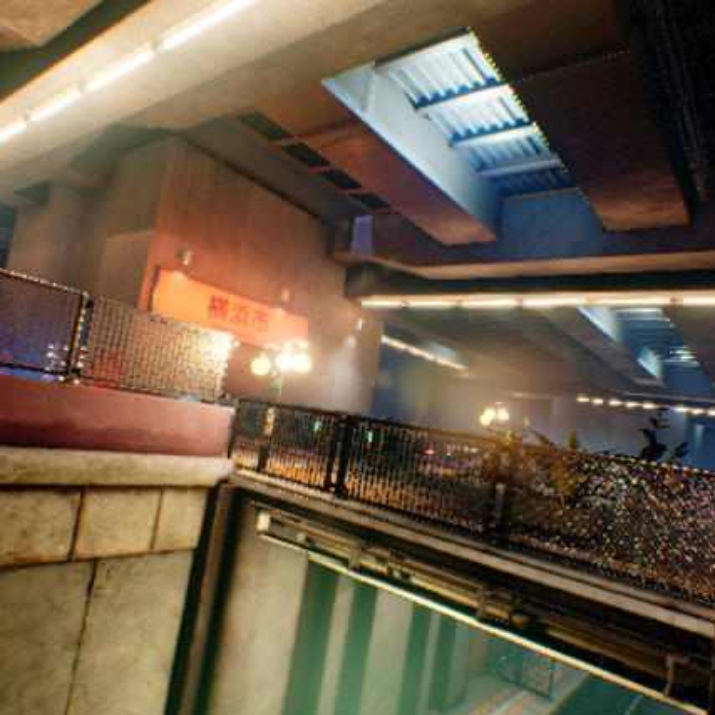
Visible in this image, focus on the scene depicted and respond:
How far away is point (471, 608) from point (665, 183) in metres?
10.6

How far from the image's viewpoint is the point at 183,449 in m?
8.63

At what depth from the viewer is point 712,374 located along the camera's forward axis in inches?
1354

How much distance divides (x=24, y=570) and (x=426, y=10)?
9153 mm

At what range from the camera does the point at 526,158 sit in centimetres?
1539

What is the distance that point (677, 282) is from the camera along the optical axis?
15.5m

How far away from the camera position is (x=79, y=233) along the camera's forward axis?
2005 cm

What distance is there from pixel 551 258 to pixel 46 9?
13530 mm

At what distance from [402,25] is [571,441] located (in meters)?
6.51

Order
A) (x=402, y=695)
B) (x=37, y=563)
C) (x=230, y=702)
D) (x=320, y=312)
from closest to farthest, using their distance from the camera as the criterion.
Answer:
(x=37, y=563) < (x=230, y=702) < (x=402, y=695) < (x=320, y=312)

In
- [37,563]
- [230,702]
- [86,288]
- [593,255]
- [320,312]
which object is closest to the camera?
[37,563]

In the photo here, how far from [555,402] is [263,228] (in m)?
45.9

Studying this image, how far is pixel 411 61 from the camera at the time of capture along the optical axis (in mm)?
11784

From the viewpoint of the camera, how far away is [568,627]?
5.79 metres

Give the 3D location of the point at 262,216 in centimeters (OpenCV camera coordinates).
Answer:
(-348, -512, 1982)

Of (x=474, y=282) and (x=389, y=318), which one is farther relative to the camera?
(x=389, y=318)

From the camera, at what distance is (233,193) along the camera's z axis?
18.8 meters

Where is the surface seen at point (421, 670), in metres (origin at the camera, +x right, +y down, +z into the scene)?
(1.58, 7.75, 12.98)

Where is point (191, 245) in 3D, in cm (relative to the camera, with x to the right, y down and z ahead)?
(-539, -363, 1763)

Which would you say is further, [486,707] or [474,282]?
[474,282]

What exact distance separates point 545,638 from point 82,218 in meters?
20.2

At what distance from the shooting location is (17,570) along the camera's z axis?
669 cm

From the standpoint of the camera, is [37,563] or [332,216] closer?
[37,563]
